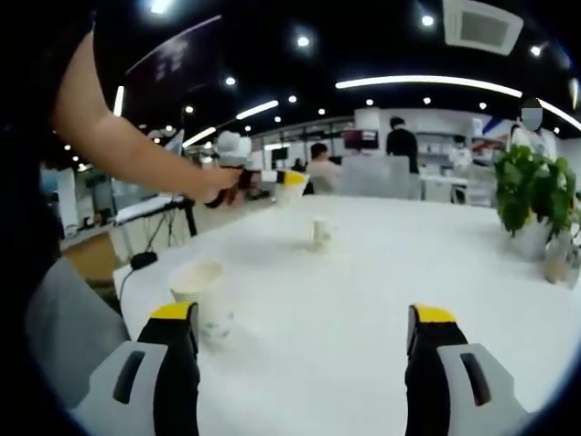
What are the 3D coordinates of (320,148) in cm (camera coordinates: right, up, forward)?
(36.3, 84.7, 225.2)

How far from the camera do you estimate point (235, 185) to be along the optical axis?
1.242 feet

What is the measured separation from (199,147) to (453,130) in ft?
23.335

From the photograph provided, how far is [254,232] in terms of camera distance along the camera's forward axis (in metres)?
0.664

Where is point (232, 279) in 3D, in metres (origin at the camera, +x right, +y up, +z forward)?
(-0.120, -0.127, 0.376)

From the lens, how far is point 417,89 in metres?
3.267

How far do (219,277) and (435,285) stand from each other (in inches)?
13.84

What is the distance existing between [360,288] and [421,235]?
12.61 inches

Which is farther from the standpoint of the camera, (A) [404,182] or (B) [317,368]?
(A) [404,182]

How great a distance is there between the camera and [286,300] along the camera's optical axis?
0.300m

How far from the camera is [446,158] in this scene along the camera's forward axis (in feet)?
11.281

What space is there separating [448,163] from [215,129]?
6505 mm

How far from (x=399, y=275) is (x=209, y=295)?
1.085ft

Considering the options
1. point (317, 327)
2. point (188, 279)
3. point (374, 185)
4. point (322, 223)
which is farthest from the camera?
point (374, 185)

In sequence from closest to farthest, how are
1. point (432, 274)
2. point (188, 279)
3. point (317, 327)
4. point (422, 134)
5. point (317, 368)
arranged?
point (317, 368) → point (188, 279) → point (317, 327) → point (432, 274) → point (422, 134)

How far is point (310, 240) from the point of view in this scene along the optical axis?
21.48 inches

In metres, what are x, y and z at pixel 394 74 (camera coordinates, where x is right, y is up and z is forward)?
(1.989, 2.841, 2.616)

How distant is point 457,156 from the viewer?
9.547 ft

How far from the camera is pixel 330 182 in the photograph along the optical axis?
7.472 feet

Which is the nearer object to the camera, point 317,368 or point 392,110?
point 317,368

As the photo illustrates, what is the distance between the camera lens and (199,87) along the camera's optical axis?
491mm

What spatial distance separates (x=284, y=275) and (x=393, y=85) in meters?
5.027

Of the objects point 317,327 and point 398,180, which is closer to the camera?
point 317,327
